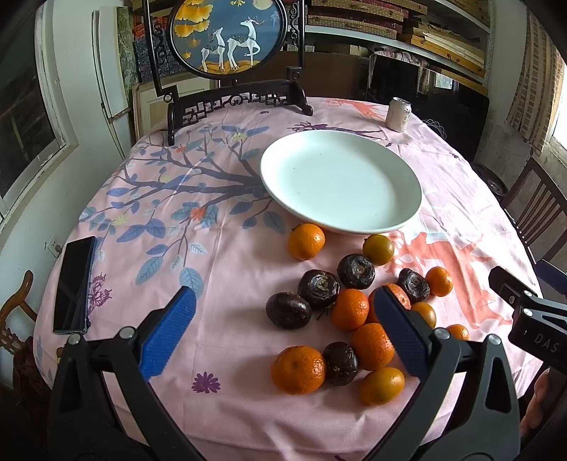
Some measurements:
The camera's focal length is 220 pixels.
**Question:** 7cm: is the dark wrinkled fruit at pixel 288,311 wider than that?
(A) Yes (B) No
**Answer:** (B)

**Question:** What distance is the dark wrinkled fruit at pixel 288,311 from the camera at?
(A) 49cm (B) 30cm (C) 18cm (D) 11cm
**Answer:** (C)

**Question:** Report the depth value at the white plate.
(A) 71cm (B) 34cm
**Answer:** (B)

